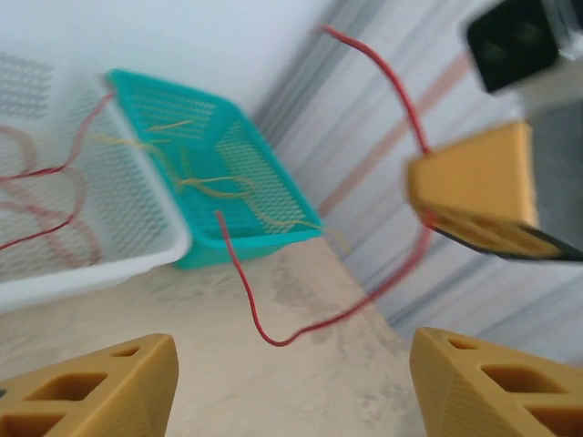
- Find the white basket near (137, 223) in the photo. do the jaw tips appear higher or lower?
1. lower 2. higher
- 1
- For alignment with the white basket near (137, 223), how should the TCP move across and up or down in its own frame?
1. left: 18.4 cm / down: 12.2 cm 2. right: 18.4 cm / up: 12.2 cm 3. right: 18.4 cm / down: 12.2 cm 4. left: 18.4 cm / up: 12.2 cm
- 1
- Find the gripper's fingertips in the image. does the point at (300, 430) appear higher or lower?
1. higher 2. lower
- 2
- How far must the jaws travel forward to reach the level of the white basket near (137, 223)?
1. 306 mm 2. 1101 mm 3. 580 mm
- 1
